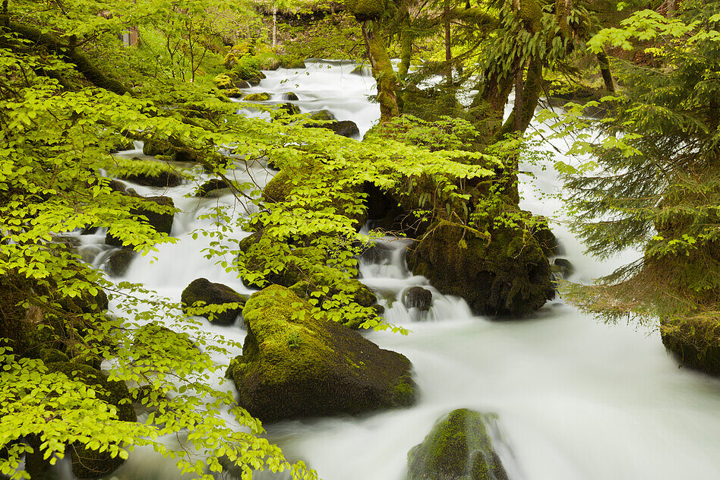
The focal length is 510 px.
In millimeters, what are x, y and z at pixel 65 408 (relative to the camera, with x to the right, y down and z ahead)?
(-2013, 1150, 3393)

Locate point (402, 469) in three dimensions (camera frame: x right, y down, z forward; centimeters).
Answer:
(45, 244, 537)

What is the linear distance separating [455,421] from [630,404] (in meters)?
2.95

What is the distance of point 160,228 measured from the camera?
1053 centimetres

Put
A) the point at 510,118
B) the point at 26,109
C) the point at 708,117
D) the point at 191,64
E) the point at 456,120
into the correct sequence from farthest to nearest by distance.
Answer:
1. the point at 510,118
2. the point at 456,120
3. the point at 708,117
4. the point at 191,64
5. the point at 26,109

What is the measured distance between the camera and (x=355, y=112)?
18.0 metres

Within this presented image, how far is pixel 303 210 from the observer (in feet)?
13.4

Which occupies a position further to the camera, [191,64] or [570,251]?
[570,251]

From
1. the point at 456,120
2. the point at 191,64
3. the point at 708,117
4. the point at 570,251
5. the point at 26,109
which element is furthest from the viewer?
the point at 570,251

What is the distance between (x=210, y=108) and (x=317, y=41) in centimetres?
655

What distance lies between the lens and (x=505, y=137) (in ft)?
29.8

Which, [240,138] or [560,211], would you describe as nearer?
[240,138]

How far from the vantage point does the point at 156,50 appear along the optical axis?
5.29 metres

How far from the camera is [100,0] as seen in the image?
4.79 metres

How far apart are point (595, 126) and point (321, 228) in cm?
510

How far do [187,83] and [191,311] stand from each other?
194cm

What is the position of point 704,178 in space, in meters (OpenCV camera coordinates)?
(3.95, -0.71, 5.97)

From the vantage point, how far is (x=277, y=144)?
13.2 feet

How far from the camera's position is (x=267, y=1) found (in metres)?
4.71

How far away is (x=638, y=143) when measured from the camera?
6.73 meters

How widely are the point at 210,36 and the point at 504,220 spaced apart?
5.41 meters

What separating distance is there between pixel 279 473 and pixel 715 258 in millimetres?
5662

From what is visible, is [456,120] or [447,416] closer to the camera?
[447,416]
